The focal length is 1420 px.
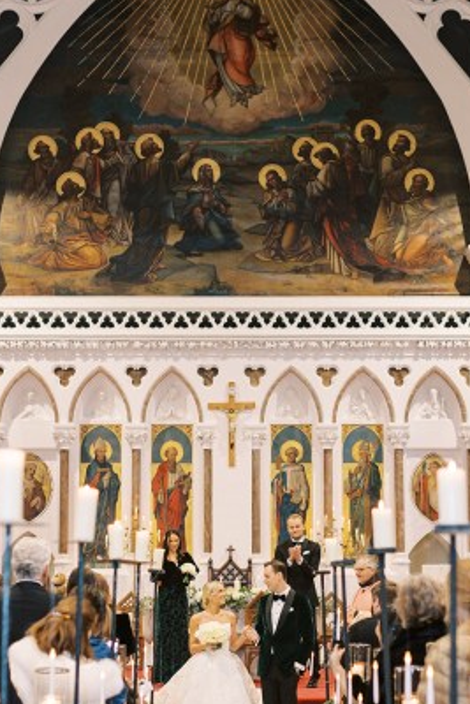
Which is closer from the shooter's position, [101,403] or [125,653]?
[125,653]

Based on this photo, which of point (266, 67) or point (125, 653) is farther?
point (266, 67)

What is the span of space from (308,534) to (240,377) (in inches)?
94.3

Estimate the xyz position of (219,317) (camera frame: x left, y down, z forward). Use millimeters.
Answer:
(222, -481, 19937)

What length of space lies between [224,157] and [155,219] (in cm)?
134

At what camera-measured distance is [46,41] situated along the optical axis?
796 inches

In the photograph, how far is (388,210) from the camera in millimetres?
20265

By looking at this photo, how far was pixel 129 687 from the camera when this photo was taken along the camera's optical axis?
9.12 m

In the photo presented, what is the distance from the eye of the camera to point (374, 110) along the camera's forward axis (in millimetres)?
20472

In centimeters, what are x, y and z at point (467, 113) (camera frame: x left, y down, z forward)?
(-327, -336, 2001)

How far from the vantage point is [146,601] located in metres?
18.6

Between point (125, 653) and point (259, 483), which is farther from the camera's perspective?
point (259, 483)

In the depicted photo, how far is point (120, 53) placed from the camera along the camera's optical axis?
20.6m

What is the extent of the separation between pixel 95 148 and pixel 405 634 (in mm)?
14979

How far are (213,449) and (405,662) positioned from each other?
45.7ft

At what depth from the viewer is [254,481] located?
19.8 meters

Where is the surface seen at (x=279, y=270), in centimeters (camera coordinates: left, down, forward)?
(-62, -116, 2013)

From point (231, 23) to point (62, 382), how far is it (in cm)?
570

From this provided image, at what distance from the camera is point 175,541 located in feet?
54.8

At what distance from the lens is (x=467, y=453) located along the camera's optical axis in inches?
772

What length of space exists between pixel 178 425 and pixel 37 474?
2072mm
